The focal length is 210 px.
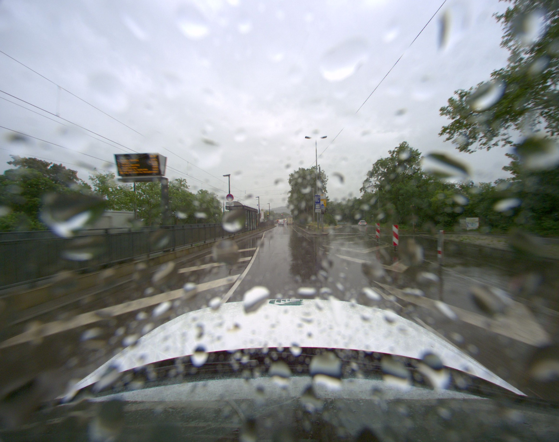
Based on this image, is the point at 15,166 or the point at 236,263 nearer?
the point at 236,263

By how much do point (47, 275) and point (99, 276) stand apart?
0.89 m

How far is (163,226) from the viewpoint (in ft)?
25.0

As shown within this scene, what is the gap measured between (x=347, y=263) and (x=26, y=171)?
41.8 metres

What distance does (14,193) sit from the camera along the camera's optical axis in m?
26.2

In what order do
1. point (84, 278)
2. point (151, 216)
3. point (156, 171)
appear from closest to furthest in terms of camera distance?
point (84, 278), point (156, 171), point (151, 216)

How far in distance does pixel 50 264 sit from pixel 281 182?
1927 cm

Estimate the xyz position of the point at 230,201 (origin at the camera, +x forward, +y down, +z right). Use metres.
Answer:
(16.04, -1.37, -4.10)

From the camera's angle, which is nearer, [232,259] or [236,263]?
[236,263]

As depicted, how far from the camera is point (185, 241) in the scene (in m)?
8.73

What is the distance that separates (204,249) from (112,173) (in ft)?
121

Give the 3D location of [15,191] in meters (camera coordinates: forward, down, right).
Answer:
(26.52, -3.49, -33.96)

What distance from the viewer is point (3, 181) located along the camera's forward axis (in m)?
28.8

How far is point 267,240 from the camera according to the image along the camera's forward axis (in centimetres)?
5673

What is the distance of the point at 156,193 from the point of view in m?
43.3

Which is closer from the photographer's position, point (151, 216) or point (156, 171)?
point (156, 171)

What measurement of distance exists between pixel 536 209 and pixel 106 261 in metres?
26.3

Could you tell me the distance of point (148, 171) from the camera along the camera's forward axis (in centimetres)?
762

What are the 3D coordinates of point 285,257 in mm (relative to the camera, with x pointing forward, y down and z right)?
(8725, 1556, 84)

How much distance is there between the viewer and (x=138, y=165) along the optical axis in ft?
25.2

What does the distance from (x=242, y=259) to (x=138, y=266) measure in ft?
11.6

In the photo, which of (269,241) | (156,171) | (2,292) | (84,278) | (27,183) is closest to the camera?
(2,292)

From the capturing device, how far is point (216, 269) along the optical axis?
21.8 feet
